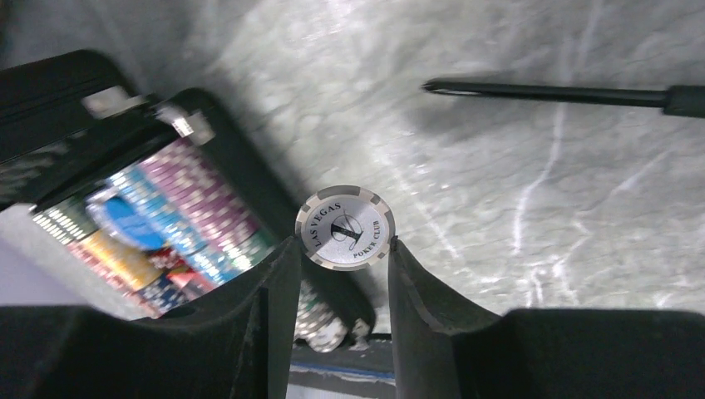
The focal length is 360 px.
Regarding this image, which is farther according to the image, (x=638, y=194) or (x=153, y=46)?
(x=153, y=46)

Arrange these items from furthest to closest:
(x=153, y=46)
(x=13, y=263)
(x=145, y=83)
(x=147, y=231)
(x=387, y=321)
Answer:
(x=13, y=263) > (x=387, y=321) > (x=147, y=231) > (x=145, y=83) > (x=153, y=46)

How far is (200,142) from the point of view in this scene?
183mm

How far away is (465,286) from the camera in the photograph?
0.743ft

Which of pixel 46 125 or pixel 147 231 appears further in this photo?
pixel 147 231

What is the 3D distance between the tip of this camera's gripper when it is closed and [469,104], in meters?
0.08

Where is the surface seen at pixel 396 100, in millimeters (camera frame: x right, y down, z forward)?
(17, -44, 162)

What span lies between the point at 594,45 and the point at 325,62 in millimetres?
104

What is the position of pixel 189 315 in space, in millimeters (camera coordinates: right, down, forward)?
(-32, 22, 67)

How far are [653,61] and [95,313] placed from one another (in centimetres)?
15.7

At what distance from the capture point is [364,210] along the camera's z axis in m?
0.13

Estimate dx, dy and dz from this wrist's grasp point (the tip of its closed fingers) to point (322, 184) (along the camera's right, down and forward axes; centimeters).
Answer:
(-1.6, -2.6, 6.8)

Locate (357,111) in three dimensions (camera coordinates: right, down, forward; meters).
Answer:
(-0.001, -0.041, 0.173)

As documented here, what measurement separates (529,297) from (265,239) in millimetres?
160

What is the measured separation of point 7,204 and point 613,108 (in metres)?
0.46

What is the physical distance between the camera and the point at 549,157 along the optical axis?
151 millimetres

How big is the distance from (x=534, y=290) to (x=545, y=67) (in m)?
0.13

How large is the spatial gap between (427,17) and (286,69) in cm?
7.3

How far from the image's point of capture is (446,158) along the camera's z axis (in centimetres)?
17.1

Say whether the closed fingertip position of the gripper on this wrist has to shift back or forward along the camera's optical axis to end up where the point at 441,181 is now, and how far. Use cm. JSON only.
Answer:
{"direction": "forward", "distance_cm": 3.2}

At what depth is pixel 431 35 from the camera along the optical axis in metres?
0.14

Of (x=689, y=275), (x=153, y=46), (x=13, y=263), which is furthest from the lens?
(x=13, y=263)

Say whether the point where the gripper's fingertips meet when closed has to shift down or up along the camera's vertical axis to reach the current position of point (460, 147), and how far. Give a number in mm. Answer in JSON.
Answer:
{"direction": "up", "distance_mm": 42}

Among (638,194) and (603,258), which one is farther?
(603,258)

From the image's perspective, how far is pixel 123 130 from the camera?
18.7 cm

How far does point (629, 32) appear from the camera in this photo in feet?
0.37

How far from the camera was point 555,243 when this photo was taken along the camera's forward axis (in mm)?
178
